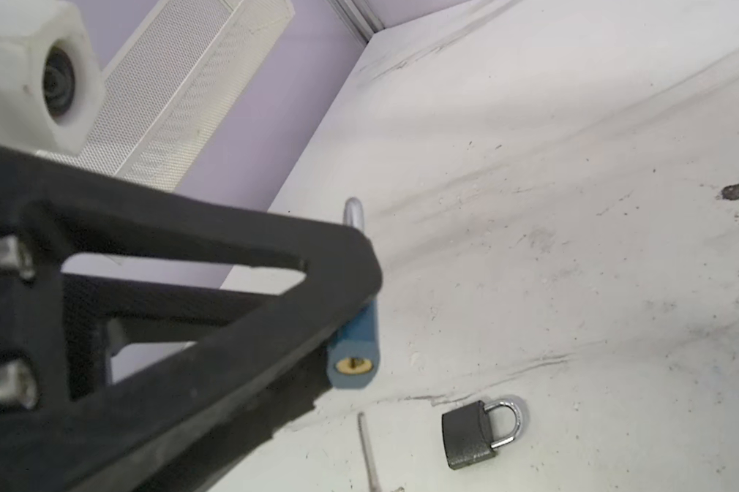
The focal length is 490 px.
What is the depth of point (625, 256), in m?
0.303
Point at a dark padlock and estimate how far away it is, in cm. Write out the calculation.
Location: (467, 431)
Opposite edges: (444, 443), (524, 416)
Apparent size = sqrt((524 - 444)^2 + (443 - 416)^2) = 84 px
True size ≈ 5.0 cm
Depth = focal length * true size / apparent size = 490 * 5.0 / 84 = 29.2 cm
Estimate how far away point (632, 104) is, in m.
0.363
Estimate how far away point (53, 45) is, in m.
0.134
